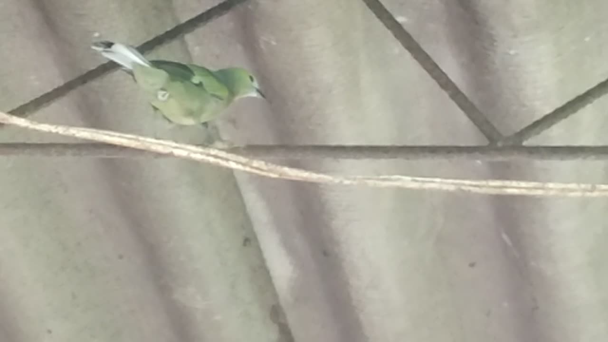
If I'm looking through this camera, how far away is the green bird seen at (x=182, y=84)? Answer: 0.74 m
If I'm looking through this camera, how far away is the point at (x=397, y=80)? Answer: 0.97 m
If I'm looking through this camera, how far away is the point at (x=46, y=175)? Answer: 1.09 m
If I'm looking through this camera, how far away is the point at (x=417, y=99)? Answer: 0.99 m
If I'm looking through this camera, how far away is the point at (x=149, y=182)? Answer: 1.07 m
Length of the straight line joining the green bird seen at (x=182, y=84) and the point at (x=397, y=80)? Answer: 0.28 m
